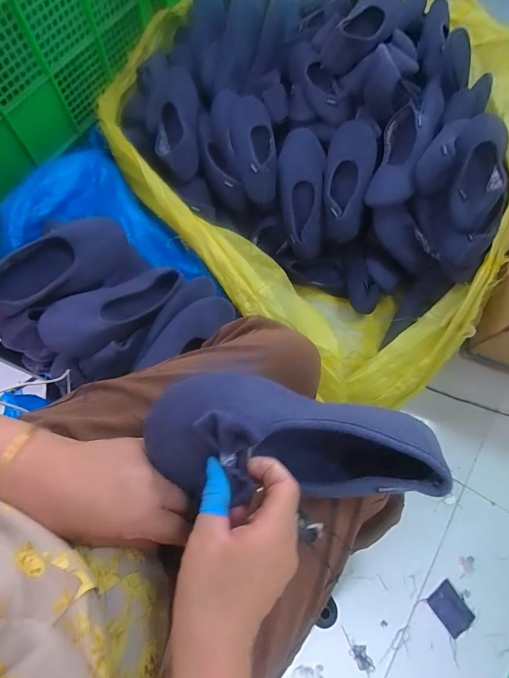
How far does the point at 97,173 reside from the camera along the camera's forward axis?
82.0 centimetres

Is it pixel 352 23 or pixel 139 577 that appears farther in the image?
pixel 352 23

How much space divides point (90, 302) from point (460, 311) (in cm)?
71.3

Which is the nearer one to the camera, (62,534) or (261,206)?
(62,534)

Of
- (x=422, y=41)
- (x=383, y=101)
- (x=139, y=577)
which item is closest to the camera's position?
(x=139, y=577)

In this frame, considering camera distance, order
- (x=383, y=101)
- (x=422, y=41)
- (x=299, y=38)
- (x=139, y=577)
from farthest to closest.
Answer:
1. (x=422, y=41)
2. (x=299, y=38)
3. (x=383, y=101)
4. (x=139, y=577)

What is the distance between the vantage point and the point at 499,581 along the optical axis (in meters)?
0.740

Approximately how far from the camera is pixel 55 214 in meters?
0.741

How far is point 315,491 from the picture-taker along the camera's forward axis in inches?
11.71

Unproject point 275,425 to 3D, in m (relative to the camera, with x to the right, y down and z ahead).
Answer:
(0.016, 0.069, 0.286)

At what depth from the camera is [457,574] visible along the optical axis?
2.441 feet

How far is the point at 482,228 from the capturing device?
29.43 inches

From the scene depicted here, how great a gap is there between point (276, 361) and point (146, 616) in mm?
272

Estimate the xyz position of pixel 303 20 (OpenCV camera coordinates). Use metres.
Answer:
(0.126, -0.836, 0.968)

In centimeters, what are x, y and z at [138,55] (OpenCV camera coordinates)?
(-31.7, -76.7, 98.0)

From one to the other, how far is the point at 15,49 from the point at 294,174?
62.4 centimetres

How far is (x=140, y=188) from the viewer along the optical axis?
80.3 cm

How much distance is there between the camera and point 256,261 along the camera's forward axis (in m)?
0.868

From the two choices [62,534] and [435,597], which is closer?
[62,534]

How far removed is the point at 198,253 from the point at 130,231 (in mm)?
157

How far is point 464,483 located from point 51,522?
84.1cm

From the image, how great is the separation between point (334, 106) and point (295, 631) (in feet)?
3.242

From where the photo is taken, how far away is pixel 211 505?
254 millimetres
